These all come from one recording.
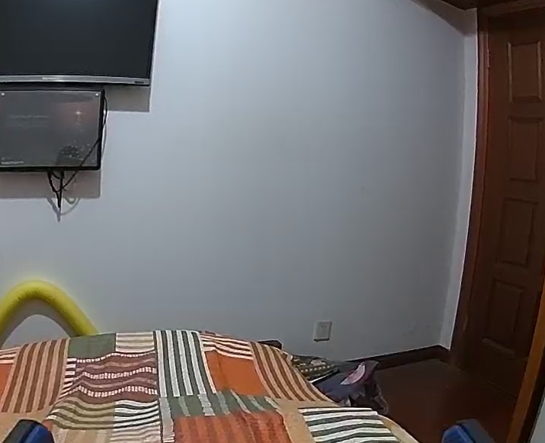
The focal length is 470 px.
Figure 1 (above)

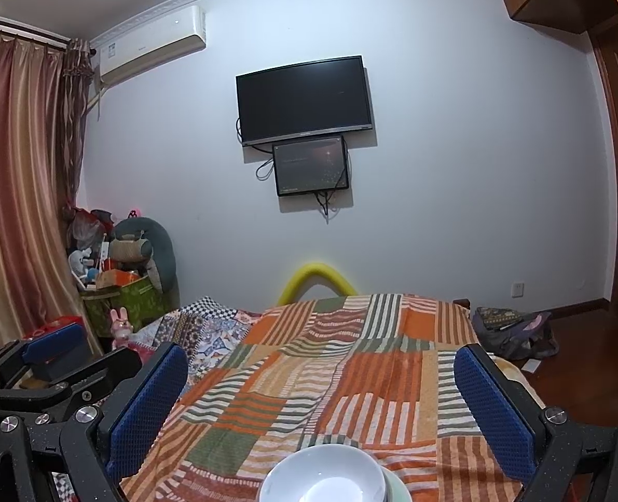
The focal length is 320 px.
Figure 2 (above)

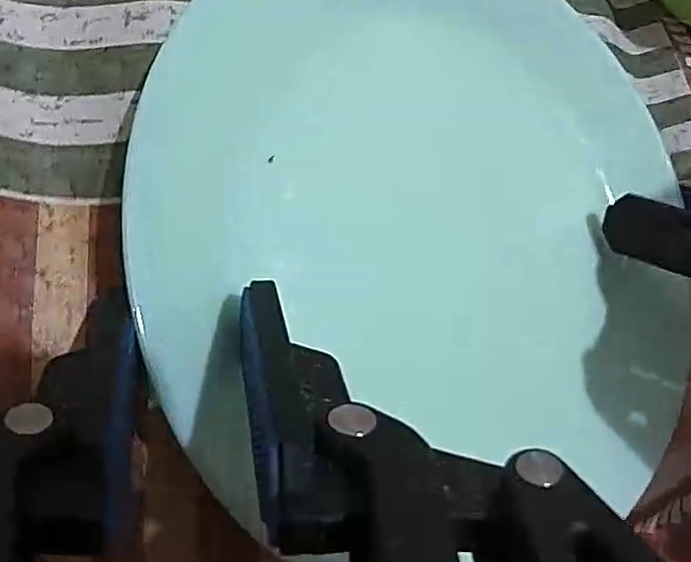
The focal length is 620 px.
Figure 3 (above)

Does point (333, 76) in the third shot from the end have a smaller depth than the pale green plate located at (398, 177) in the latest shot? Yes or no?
no
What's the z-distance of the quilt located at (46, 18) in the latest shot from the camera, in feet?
0.4
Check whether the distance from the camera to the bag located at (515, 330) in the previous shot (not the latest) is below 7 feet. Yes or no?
yes
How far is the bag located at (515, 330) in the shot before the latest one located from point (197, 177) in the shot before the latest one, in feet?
6.6
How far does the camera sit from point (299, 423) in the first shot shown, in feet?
2.2
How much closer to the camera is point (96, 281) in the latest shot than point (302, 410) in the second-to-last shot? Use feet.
1.4
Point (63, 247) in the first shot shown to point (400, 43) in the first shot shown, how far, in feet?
6.0
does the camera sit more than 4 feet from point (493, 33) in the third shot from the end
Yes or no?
yes
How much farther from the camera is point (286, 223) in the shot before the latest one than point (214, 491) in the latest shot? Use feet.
5.7
